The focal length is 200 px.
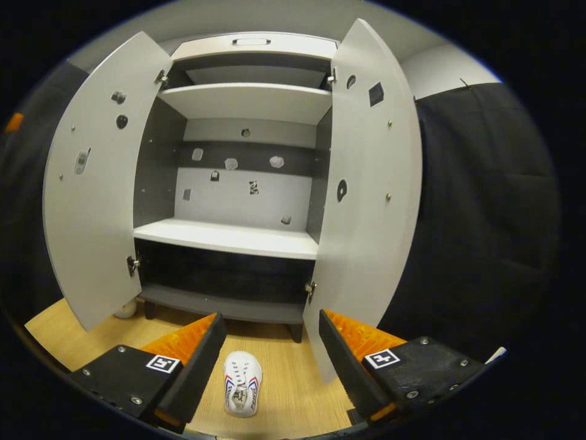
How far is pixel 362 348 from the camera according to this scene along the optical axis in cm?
8.3

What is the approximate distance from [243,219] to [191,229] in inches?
7.62

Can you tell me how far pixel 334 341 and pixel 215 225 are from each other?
0.55 metres

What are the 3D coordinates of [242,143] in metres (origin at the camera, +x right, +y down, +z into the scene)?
(-0.163, -0.290, 0.585)

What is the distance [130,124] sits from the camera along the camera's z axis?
10.48 inches

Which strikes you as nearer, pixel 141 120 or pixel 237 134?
pixel 141 120

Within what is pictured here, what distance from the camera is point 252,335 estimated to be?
0.47m

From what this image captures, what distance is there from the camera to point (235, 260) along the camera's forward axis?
66.5cm

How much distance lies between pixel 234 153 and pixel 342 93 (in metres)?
0.41

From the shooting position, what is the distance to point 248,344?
0.42 m

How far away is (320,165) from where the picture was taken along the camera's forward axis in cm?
54.7

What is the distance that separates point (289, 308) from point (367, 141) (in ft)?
1.56

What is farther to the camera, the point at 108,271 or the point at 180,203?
the point at 180,203

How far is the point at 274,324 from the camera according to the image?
0.55 meters

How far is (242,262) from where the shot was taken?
2.200 feet

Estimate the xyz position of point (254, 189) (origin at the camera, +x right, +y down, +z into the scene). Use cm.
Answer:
(-12.4, -11.4, 62.1)

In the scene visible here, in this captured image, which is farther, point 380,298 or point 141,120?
point 141,120

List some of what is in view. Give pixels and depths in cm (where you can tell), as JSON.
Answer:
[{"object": "shoe cabinet", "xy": [241, 184], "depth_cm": 61.0}, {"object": "wooden floor", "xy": [290, 391]}]
